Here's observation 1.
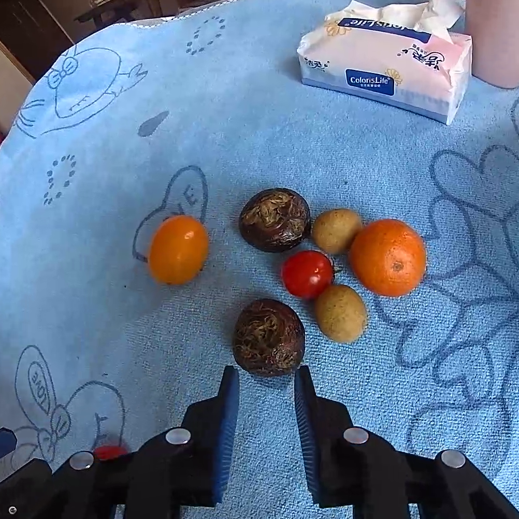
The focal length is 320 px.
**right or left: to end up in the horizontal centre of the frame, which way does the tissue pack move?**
left

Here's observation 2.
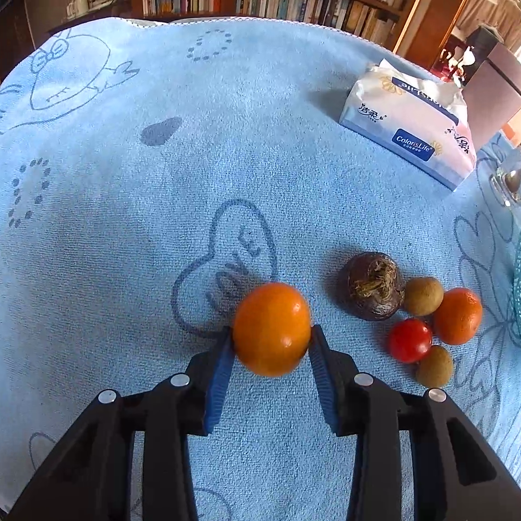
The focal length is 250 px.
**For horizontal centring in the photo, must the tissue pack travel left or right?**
left

